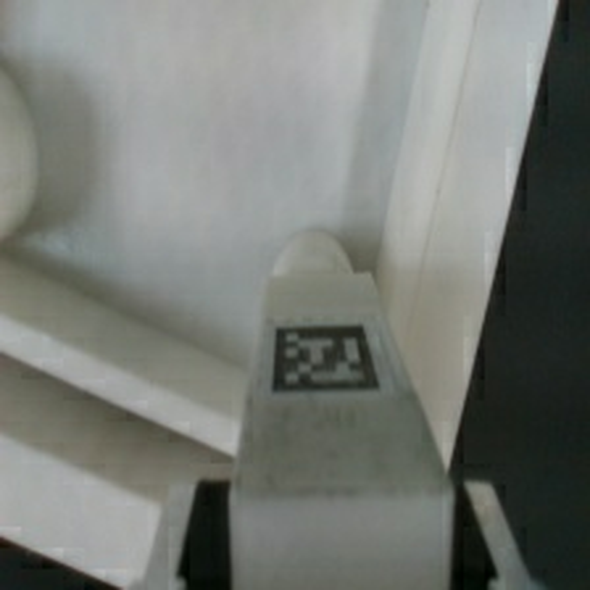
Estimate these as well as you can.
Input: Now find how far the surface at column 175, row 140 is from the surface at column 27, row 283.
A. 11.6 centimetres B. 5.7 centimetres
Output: B
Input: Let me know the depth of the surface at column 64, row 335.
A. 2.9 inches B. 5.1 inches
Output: B
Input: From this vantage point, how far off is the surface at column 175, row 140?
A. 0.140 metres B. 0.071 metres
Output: A
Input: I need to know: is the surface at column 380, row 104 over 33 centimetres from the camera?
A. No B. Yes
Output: A
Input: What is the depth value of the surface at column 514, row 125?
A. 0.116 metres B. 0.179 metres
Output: A
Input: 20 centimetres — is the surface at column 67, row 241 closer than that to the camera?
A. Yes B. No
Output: A
